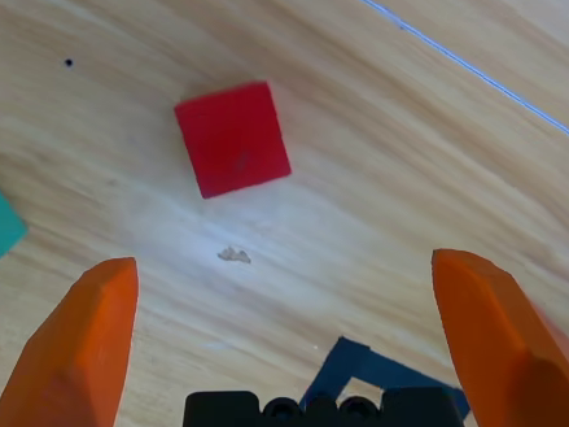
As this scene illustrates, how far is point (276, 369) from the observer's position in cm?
29.0

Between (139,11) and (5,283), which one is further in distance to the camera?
(5,283)

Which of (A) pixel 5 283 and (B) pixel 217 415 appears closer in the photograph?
(B) pixel 217 415

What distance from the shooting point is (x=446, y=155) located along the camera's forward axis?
26.9cm

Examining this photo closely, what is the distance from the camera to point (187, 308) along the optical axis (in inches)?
10.71

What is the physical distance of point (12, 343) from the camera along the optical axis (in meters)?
0.263

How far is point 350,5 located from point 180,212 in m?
0.127

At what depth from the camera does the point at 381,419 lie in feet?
0.244

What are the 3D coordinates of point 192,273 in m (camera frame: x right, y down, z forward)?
(-0.049, 0.032, 0.267)

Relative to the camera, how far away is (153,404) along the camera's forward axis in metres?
0.285

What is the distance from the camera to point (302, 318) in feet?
0.929

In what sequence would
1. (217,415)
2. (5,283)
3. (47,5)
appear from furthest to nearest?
(5,283) > (47,5) > (217,415)

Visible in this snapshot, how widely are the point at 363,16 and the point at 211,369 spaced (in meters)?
0.200

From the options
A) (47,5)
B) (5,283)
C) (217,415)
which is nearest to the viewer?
(217,415)

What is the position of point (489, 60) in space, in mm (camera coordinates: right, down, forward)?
(100, -74, 258)

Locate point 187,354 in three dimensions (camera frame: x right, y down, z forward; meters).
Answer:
(-0.055, 0.079, 0.279)

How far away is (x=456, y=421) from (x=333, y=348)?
0.726 feet

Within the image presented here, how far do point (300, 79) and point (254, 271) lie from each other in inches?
3.95

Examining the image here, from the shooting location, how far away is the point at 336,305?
0.284m

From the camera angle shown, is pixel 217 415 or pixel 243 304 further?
pixel 243 304

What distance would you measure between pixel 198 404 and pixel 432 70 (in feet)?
0.726

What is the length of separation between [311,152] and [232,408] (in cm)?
19.3

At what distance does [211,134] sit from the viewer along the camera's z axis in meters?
0.210
